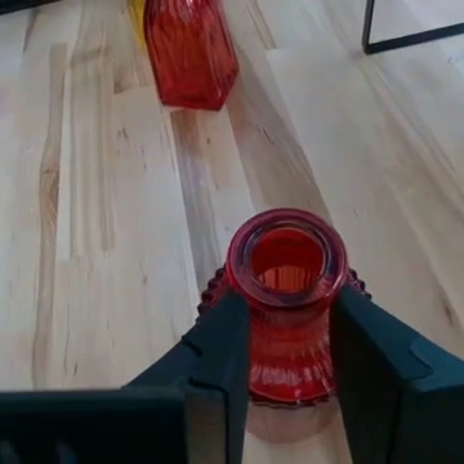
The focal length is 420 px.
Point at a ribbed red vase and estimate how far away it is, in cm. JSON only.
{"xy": [282, 309], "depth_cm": 9.9}
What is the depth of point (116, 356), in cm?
22.9
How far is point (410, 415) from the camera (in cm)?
6.1
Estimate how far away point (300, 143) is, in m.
0.297
